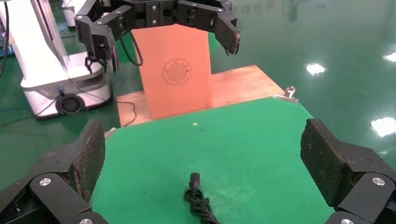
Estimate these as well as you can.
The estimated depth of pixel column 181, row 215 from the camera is 60.3cm.
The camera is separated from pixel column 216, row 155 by 73.7cm.
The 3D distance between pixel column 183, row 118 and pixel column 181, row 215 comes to 32.8cm.
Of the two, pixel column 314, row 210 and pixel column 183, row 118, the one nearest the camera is pixel column 314, row 210.
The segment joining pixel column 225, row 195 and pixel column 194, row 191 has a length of 6.7cm.
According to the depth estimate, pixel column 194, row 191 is 62.5cm from the camera.
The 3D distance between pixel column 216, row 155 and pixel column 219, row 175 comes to 6.4cm.
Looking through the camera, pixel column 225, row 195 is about 64.1cm away.
